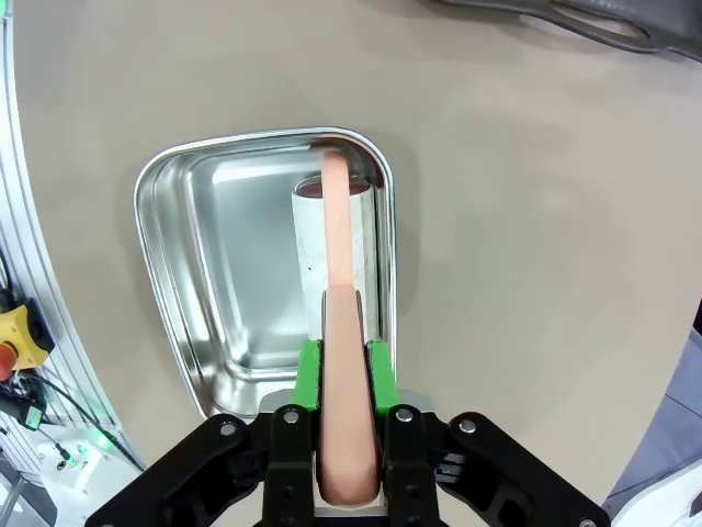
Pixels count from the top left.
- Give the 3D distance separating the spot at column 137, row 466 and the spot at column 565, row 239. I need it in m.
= 0.667
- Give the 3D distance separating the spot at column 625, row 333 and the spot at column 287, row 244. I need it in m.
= 0.311
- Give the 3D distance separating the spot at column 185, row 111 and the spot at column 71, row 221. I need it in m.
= 0.117
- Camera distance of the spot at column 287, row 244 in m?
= 0.249
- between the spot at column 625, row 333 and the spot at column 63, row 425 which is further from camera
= spot at column 63, row 425
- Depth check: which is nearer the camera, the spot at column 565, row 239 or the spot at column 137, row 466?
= spot at column 565, row 239
